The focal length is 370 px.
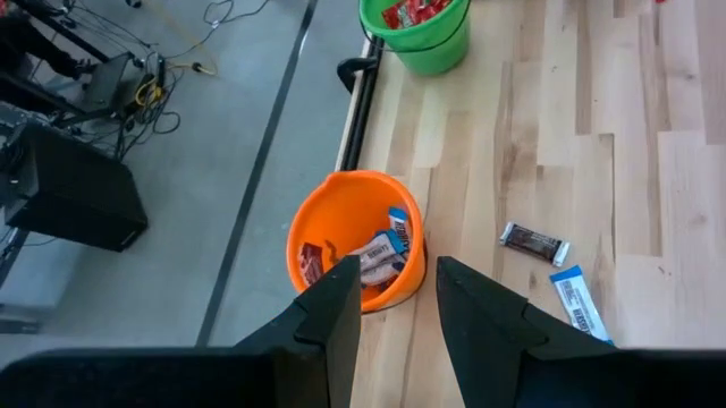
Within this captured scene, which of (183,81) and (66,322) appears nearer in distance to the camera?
(66,322)

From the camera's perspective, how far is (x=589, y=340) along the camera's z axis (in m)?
0.061

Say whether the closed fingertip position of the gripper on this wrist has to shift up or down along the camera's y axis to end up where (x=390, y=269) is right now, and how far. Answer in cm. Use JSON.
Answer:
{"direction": "down", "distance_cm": 6.0}

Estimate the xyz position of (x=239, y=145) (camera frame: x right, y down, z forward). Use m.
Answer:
(-0.724, -0.358, 2.104)

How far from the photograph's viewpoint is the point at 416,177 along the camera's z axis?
56.3cm

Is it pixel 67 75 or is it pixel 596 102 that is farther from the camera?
pixel 67 75

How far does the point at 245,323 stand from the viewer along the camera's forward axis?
1651mm

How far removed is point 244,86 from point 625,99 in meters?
2.206

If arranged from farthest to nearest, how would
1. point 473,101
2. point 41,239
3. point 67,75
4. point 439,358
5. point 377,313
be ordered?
1. point 67,75
2. point 41,239
3. point 473,101
4. point 377,313
5. point 439,358

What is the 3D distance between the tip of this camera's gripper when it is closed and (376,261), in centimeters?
38.7

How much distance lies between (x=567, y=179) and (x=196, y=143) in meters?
2.274

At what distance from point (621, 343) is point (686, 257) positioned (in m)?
0.116

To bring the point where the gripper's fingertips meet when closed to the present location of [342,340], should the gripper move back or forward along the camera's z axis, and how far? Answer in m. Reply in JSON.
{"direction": "back", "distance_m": 0.040}

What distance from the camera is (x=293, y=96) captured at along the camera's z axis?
205.3cm

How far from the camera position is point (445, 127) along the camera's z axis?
57.3 cm

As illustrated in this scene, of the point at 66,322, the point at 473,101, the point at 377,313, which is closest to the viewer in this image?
the point at 377,313

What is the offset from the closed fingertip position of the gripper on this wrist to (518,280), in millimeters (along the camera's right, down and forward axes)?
(178, 70, 342)

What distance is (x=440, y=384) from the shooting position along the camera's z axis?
44.8 centimetres

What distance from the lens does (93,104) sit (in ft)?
9.154

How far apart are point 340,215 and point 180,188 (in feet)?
6.610

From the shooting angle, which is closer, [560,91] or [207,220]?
[560,91]

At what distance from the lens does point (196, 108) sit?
2426 millimetres

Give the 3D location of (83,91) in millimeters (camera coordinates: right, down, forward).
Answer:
(-2330, -963, 2994)

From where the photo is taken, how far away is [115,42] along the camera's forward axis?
3143 mm

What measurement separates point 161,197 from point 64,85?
197.6 cm

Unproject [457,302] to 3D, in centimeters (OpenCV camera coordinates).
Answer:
(2.2, 2.2, 8.6)

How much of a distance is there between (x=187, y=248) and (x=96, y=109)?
1.616 m
